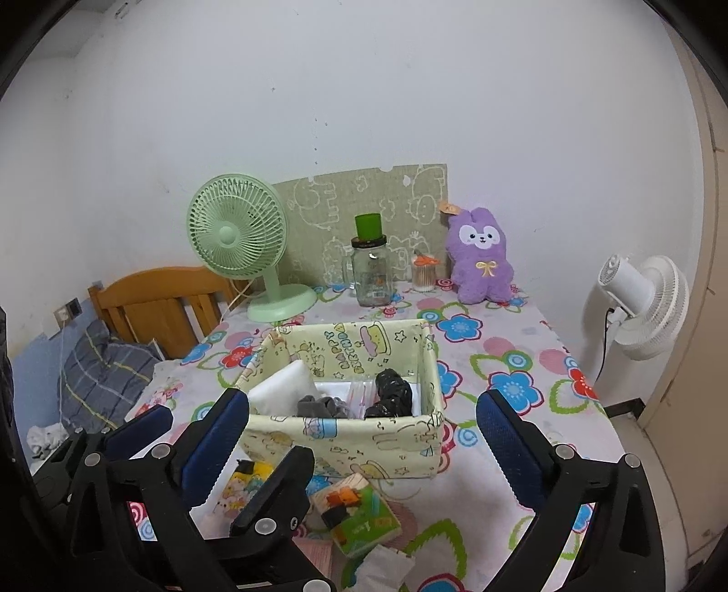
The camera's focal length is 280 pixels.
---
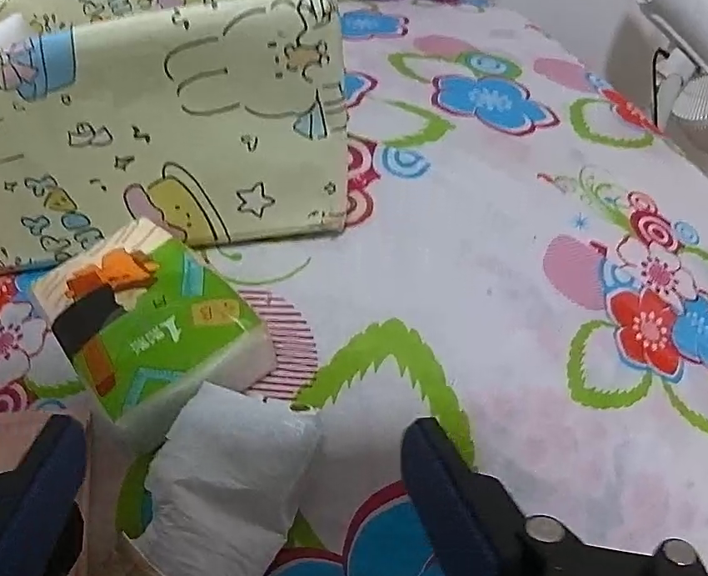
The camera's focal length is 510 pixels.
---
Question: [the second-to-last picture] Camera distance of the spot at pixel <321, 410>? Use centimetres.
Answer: 25.4 cm

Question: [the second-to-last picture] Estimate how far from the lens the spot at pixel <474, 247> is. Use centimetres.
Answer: 53.0 cm

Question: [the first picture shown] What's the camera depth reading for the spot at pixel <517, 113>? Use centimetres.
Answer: 45.8 cm

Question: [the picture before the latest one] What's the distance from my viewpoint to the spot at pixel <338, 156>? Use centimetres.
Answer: 58.0 cm

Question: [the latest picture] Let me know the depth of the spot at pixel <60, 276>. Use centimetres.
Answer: 15.4 cm

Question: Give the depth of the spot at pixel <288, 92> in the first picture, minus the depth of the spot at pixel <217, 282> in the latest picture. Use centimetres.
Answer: 34.8 cm

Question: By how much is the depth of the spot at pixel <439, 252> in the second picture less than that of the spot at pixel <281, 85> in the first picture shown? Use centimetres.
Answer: 29.3 cm

